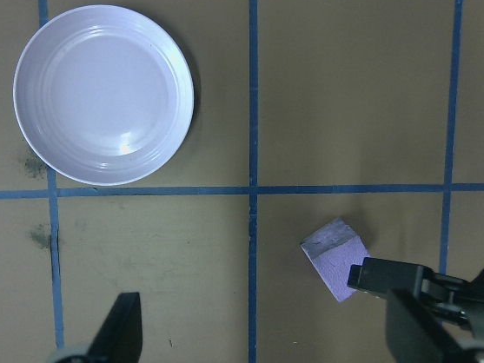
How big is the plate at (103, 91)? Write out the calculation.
Actual size ≈ 19.9 cm
Opposite edges: (103, 5), (103, 185)
Apparent size = 185 - 5 = 180 px
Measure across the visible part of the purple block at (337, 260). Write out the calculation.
Actual size ≈ 5.7 cm
Opposite edges: (319, 273), (363, 243)
Apparent size = √((363 - 319)² + (273 - 243)²) = 53 px
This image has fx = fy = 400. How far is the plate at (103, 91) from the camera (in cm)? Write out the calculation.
Distance from the camera = focal length × actual size / apparent size = 400 × 19.9 / 180 = 44.2 cm
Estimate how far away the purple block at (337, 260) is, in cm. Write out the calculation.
Distance from the camera = focal length × actual size / apparent size = 400 × 5.7 / 53 = 43.0 cm
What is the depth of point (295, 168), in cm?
48.6
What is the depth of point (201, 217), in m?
0.489
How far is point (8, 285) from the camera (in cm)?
49.0
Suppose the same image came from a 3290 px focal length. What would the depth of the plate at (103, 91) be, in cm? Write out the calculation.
Distance from the camera = focal length × actual size / apparent size = 3290 × 19.9 / 180 = 363.7 cm
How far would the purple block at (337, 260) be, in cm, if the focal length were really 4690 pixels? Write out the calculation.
Distance from the camera = focal length × actual size / apparent size = 4690 × 5.7 / 53 = 504.4 cm
